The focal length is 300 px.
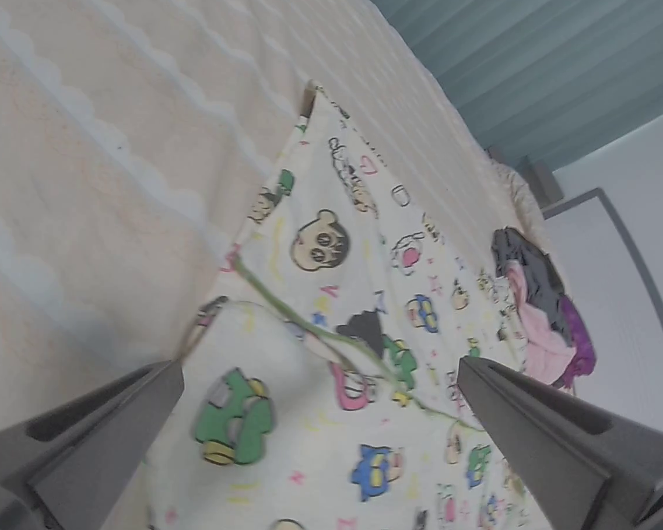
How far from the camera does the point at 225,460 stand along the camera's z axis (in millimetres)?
122

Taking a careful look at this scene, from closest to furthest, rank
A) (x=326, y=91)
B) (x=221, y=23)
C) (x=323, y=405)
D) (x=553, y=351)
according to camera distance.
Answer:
(x=323, y=405) < (x=221, y=23) < (x=326, y=91) < (x=553, y=351)

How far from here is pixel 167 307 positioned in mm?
129

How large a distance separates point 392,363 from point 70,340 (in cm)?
20.1

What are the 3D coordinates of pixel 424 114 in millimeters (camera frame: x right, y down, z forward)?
(223, -345, 634)

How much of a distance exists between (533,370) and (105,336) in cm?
69.3

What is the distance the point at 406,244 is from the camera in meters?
0.315

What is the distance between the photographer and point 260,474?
13.2cm

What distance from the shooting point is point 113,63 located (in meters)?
0.130

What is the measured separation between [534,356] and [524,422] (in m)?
0.627

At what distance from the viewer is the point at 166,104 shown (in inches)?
6.07

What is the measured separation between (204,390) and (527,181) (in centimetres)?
195.3

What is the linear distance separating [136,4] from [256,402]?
284 mm

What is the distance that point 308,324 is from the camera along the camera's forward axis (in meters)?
0.175

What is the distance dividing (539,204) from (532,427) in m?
1.828

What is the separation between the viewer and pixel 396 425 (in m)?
0.206

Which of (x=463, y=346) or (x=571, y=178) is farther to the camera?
(x=571, y=178)

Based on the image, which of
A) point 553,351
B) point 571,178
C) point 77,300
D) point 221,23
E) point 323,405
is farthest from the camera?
point 571,178

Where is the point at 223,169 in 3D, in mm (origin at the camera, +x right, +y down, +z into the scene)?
(-67, -58, 174)

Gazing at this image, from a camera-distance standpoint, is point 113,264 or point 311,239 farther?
point 311,239

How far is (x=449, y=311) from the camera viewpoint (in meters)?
0.336

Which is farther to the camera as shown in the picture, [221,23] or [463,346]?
[463,346]

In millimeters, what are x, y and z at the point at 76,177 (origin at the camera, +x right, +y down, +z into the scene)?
(-119, -37, 109)
